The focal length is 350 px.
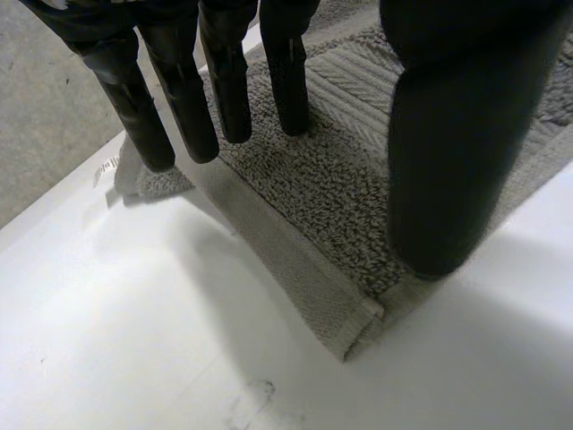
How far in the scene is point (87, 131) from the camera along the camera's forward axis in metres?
0.546

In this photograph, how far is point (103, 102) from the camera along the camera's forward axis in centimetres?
54.7

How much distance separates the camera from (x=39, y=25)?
0.482 metres

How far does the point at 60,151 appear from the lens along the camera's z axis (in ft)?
1.751

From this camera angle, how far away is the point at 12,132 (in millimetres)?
497

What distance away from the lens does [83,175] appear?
1.593 feet

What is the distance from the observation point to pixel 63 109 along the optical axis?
1.711 ft

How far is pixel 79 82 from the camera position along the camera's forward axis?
52.3 cm

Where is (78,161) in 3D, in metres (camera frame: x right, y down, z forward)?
(-0.329, -0.089, 0.549)

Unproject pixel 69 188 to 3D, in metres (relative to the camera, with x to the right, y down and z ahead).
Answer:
(-0.295, -0.040, 0.472)

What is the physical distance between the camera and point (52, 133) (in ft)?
1.712

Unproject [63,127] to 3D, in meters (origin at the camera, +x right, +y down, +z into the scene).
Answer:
(-0.339, -0.137, 0.527)
